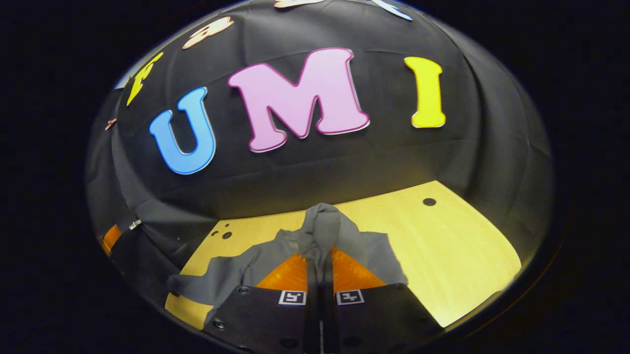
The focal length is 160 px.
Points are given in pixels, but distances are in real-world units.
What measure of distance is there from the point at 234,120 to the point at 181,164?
303 mm

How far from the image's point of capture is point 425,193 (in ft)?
1.734

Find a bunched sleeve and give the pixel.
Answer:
(322, 225)

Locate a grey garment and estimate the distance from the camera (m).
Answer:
(236, 268), 0.383 m

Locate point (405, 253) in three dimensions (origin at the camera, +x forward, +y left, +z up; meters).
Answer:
(0.322, -0.234, -0.214)

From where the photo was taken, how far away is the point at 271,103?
1.192 ft

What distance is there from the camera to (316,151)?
465 mm

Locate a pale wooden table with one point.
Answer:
[443, 246]

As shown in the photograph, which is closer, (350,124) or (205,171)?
(350,124)

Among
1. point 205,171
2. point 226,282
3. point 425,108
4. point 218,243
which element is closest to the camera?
point 226,282

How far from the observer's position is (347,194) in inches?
23.58

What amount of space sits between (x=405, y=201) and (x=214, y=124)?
724mm

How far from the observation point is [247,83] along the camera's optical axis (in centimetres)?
32.2

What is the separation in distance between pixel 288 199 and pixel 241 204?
0.679 ft

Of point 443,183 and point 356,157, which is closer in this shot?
point 356,157

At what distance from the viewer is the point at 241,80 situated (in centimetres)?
31.4

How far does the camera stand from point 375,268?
30.0 cm

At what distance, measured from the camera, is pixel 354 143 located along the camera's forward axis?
0.455 metres

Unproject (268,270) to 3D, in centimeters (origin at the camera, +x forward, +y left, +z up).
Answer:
(37.9, 13.8, -29.6)

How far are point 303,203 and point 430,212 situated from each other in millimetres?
479
